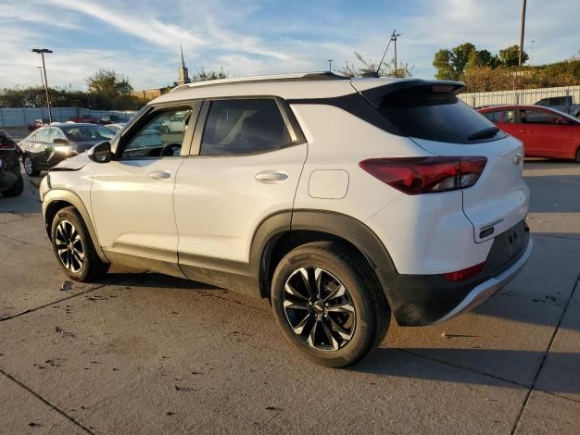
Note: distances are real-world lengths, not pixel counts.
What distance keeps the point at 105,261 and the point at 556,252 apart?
4.50 meters

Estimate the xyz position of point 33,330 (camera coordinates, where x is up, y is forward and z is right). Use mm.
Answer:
(-868, 3701, -1959)

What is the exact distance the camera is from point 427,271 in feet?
8.40

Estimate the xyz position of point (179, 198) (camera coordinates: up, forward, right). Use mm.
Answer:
(137, 3487, -800)

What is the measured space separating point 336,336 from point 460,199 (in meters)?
1.11

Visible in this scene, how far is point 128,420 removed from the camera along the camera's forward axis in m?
2.59

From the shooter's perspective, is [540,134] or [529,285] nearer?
[529,285]

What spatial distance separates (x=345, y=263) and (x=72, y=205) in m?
2.96

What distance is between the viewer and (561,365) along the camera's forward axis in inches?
116

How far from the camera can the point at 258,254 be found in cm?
312

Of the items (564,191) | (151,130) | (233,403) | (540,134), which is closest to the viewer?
(233,403)

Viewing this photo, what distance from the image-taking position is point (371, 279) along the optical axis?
9.14ft

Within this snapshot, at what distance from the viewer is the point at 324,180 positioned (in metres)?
2.77

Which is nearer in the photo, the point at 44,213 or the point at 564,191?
the point at 44,213

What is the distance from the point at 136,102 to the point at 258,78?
66800 mm

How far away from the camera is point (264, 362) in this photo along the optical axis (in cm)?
313

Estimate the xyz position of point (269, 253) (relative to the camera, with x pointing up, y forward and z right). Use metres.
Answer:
(-0.23, 3.11, -0.13)

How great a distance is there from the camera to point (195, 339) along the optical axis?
348 centimetres

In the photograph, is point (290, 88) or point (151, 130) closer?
point (290, 88)

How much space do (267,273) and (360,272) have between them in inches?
27.8

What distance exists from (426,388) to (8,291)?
3.90 meters

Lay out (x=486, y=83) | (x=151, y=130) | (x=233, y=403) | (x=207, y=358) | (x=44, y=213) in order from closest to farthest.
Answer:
1. (x=233, y=403)
2. (x=207, y=358)
3. (x=151, y=130)
4. (x=44, y=213)
5. (x=486, y=83)

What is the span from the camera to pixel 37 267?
17.2ft
